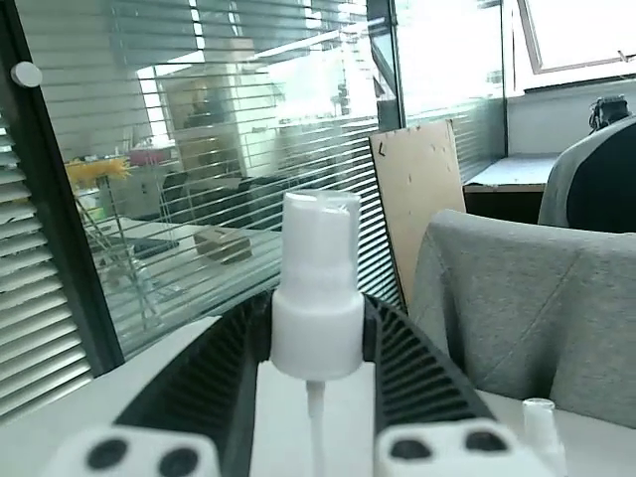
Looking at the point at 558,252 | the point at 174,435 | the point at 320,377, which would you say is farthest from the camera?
the point at 558,252

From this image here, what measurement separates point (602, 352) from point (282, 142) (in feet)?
2.54

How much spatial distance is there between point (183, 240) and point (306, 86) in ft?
1.62

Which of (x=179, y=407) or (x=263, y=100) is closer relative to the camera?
(x=179, y=407)

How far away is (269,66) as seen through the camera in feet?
3.28

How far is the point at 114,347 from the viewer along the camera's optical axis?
73.1 cm

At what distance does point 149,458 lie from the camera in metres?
0.07

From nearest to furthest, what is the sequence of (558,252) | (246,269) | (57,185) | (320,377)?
(320,377) < (558,252) < (57,185) < (246,269)

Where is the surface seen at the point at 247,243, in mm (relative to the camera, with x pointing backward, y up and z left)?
(-974, -11, 173)

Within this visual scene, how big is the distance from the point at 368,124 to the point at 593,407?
37.96 inches

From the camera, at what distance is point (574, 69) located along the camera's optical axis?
219.3 cm

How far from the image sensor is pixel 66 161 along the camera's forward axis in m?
0.69

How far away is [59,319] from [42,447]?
20.6cm

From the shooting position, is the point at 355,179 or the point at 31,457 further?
the point at 355,179

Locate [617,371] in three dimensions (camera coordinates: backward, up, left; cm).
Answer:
(-45.2, -13.3, -29.3)

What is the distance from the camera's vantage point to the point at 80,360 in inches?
27.53

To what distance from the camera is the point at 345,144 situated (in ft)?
3.97

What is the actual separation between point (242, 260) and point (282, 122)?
334 millimetres

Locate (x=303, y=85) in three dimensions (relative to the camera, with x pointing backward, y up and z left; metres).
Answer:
(-1.081, 0.369, 0.057)

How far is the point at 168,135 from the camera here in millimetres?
828

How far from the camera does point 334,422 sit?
517 millimetres

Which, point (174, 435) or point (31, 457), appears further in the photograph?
point (31, 457)

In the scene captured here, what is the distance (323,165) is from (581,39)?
1.77 metres
